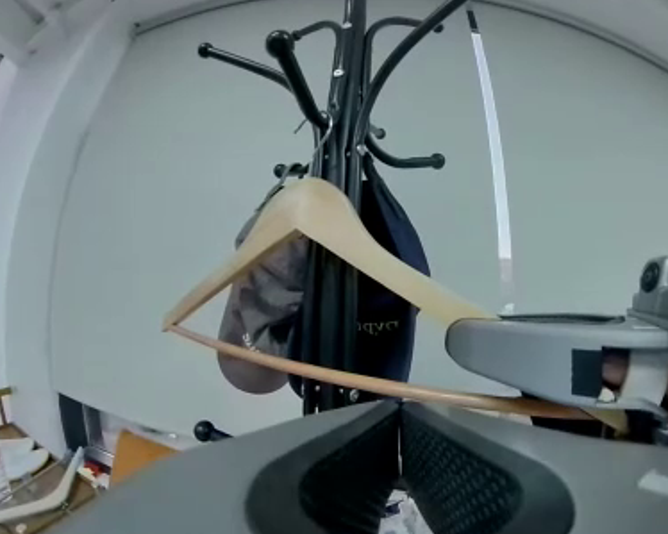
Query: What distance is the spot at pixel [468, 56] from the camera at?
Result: Roughly 785 millimetres from the viewpoint.
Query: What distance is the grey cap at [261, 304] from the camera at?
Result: Roughly 297 millimetres from the viewpoint.
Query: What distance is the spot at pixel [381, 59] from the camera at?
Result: Roughly 835 millimetres from the viewpoint.
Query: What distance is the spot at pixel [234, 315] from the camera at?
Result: Roughly 321 millimetres from the viewpoint.
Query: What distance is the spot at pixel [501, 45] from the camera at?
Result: Roughly 775 millimetres from the viewpoint.
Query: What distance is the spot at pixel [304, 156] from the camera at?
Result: Roughly 814 millimetres from the viewpoint.
